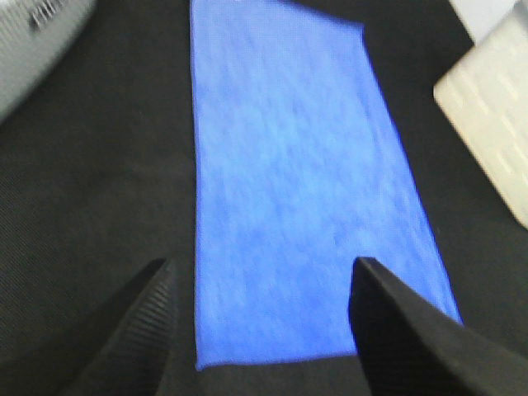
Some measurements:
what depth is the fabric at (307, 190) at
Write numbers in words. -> Fifty centimetres
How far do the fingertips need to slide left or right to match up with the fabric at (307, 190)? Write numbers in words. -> Six centimetres to the right
